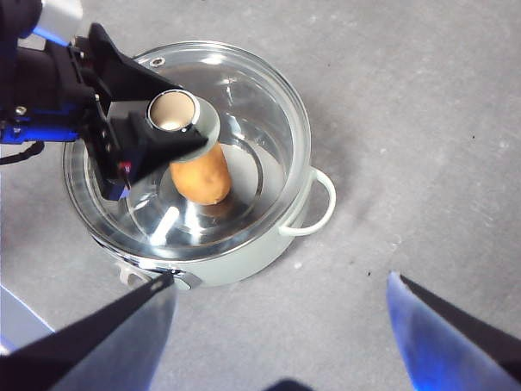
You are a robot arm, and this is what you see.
Input: does the gripper need to shift left to line up with the orange-brown potato located at (x=202, y=176)
(1) Yes
(2) No
Output: (1)
Input: With depth held fixed, what translation aligns the gripper with the lid located at (x=258, y=112)?
(1) 2.6 centimeters to the right, then 1.2 centimeters up
(2) 2.6 centimeters to the left, then 1.2 centimeters up
Output: (2)
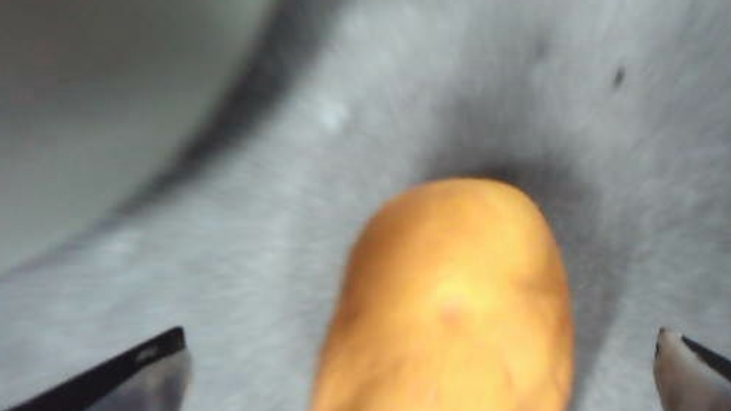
Input: With depth held fixed, what translation aligns the gripper with the potato located at (x=447, y=353)?
Output: 0.5 centimeters to the right, then 0.8 centimeters down
